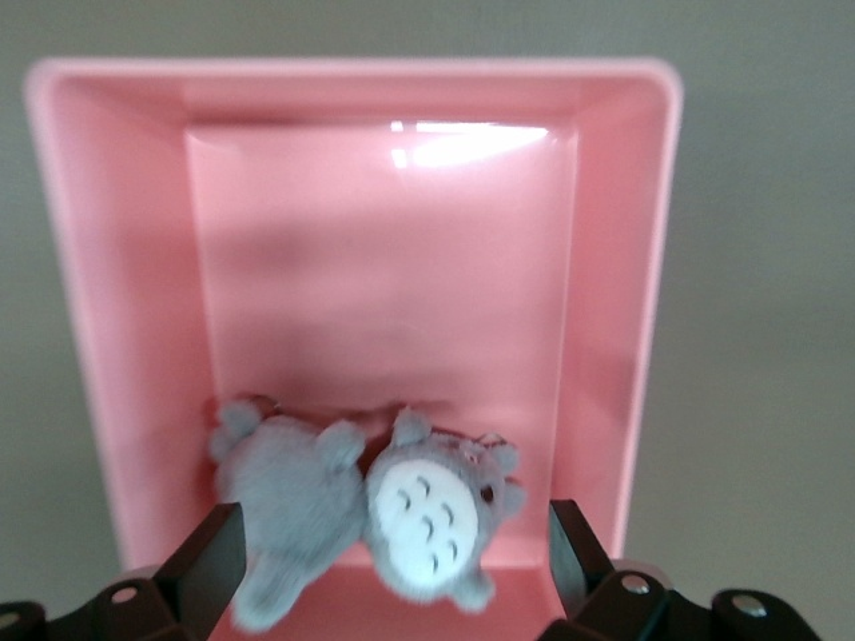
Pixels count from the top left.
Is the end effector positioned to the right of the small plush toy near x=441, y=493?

no

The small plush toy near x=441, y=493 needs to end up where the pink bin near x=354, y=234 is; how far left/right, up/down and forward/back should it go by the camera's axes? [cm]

5.0 centimeters left, 14.4 centimeters up, 1.7 centimeters forward

